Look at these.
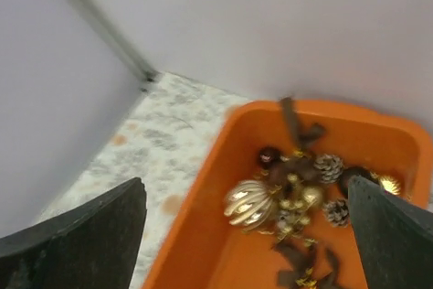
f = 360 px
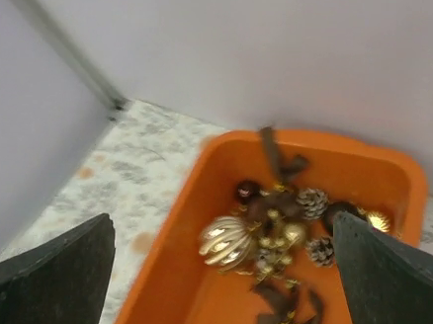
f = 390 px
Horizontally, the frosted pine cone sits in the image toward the right.
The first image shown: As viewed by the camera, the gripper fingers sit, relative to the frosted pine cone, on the left.
